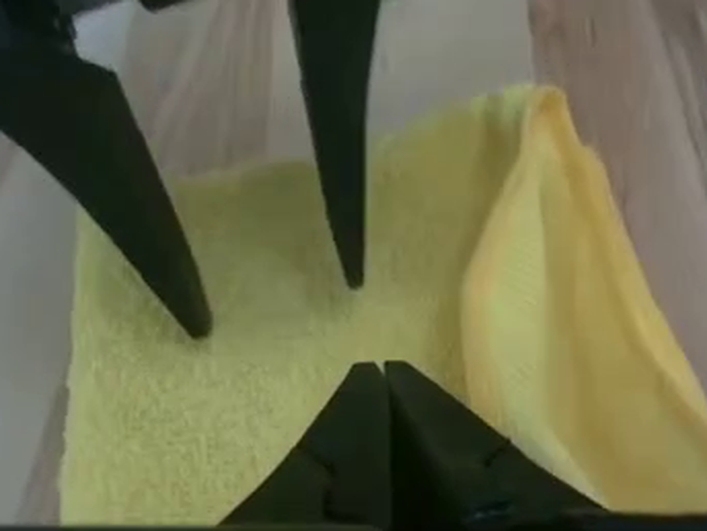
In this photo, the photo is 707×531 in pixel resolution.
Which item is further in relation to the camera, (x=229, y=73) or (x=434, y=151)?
(x=229, y=73)

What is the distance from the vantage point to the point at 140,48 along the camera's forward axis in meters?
0.252

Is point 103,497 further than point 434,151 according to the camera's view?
No

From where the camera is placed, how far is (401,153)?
0.197 metres

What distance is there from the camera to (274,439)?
0.514 ft

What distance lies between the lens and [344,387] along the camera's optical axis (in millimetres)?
94

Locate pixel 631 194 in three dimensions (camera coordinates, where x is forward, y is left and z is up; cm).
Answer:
(20.0, -8.1, 2.1)

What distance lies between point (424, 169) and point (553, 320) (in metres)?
0.057

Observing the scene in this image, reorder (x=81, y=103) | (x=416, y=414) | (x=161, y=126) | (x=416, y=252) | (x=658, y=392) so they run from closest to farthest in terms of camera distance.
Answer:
(x=416, y=414)
(x=81, y=103)
(x=658, y=392)
(x=416, y=252)
(x=161, y=126)

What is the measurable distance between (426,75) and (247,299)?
10.7 cm

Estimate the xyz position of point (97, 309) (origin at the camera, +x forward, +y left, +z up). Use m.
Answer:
(0.180, 0.071, -0.012)

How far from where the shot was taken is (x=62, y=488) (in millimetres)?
155

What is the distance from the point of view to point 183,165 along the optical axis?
0.705ft

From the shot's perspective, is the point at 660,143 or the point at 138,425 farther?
the point at 660,143

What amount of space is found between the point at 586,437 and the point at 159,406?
10.1 cm

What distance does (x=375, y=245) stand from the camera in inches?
7.28

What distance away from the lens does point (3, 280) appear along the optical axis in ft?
0.634

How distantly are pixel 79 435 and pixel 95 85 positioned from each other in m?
0.086

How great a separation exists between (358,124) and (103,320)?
90 mm

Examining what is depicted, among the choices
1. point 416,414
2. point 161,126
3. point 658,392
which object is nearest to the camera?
point 416,414

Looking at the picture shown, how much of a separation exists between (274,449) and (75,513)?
49 millimetres

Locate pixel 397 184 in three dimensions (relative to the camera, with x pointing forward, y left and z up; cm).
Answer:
(19.3, -1.2, 2.3)

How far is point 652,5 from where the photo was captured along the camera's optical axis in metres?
0.248
